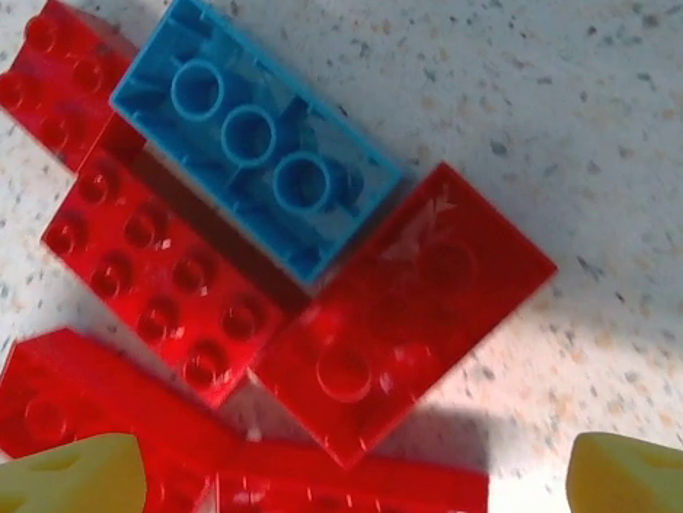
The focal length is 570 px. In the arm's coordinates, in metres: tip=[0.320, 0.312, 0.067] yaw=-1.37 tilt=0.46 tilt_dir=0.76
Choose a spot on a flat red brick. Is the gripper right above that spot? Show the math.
Flat red brick: pixel (402, 305)
Where the gripper would land: (391, 399)
Error right in the image: about 0.003 m
Error up in the image: about 0.021 m
Image right, in the arm's axes = (cos(yaw), sin(yaw)) = (cos(-1.37), sin(-1.37)) = (0.199, -0.980)
Image up, in the arm's axes = (-sin(yaw), cos(yaw)) = (0.980, 0.199)
Move = error right * image right + error up * image up = 0.003 * (0.199, -0.980) + 0.021 * (0.980, 0.199) = (0.021, 0.001) m
Target = tip + move = (0.320, 0.312) + (0.021, 0.001) = (0.341, 0.313) m
Distance to move = sqrt(0.021^2 + 0.001^2) = 0.021 m
Lined up (within 0.02 m)? 0.021 >= 0.02, so no
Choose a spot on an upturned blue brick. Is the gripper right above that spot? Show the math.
Upturned blue brick: pixel (258, 136)
Where the gripper would land: (391, 399)
Error right in the image: about -0.031 m
Error up in the image: about 0.058 m
Image right, in the arm's axes = (cos(yaw), sin(yaw)) = (cos(-1.37), sin(-1.37)) = (0.199, -0.980)
Image up, in the arm's axes = (-sin(yaw), cos(yaw)) = (0.980, 0.199)
Move = error right * image right + error up * image up = -0.031 * (0.199, -0.980) + 0.058 * (0.980, 0.199) = (0.051, 0.042) m
Target = tip + move = (0.320, 0.312) + (0.051, 0.042) = (0.371, 0.354) m
Distance to move = sqrt(0.051^2 + 0.042^2) = 0.066 m
Lined up (within 0.02 m)? 0.066 >= 0.02, so no
